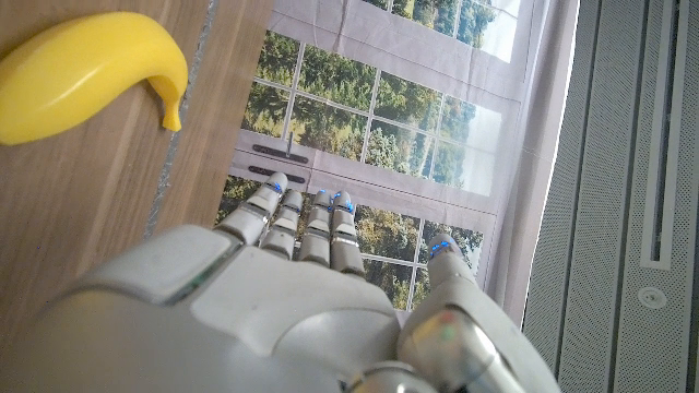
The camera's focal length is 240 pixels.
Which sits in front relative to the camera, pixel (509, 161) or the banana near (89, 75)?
The banana near (89, 75)
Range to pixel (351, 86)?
620 mm
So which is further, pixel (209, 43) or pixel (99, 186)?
Pixel (209, 43)
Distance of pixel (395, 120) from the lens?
649 mm
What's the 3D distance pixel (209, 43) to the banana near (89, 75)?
234 mm
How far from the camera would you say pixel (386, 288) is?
640 mm
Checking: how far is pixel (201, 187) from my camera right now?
404 mm
